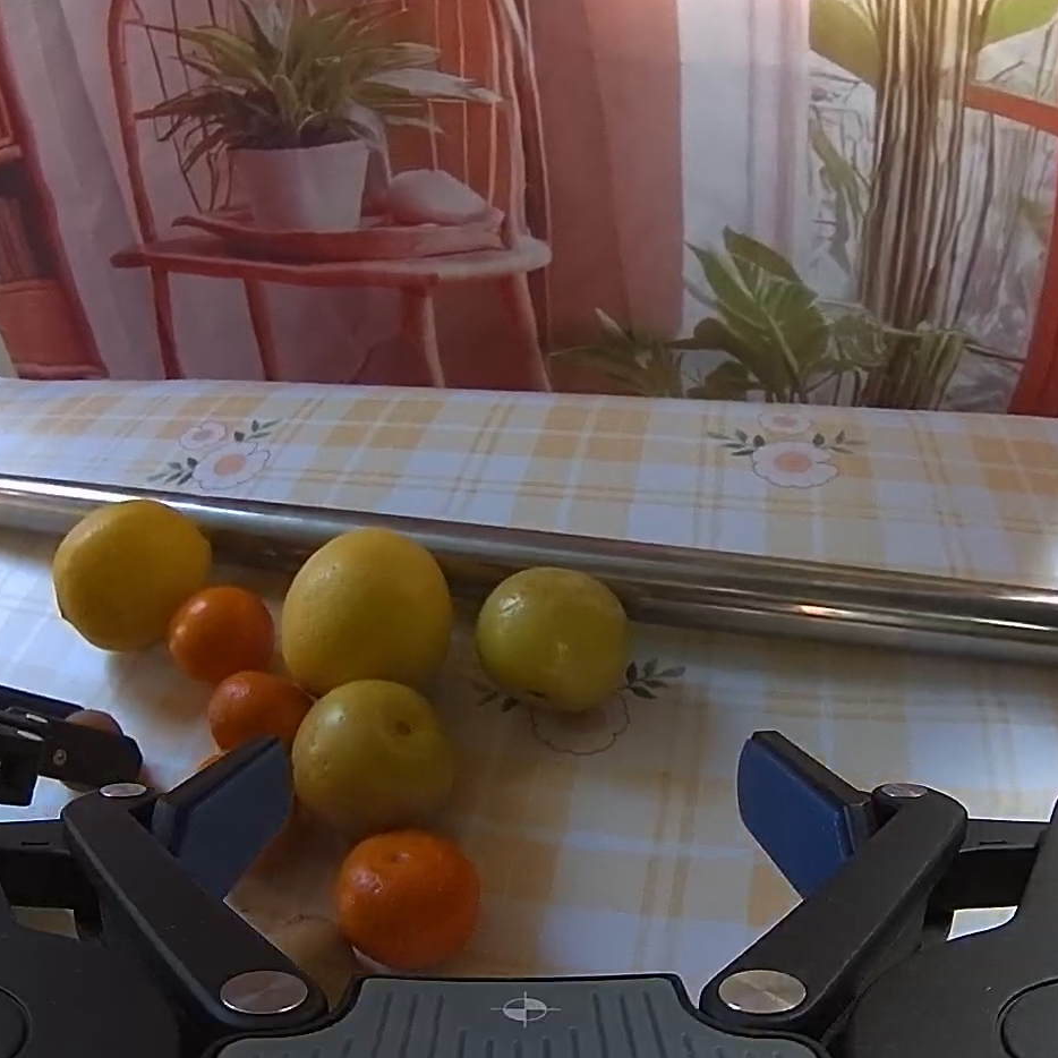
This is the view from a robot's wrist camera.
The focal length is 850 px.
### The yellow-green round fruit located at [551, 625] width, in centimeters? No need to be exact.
It measures about 5 centimeters.

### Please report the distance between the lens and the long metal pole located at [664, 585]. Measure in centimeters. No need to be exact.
Its depth is about 28 centimeters.

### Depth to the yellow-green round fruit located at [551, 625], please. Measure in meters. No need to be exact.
About 0.25 meters from the camera.

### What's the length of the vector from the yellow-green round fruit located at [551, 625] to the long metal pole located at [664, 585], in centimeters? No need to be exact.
I'd say 5 centimeters.

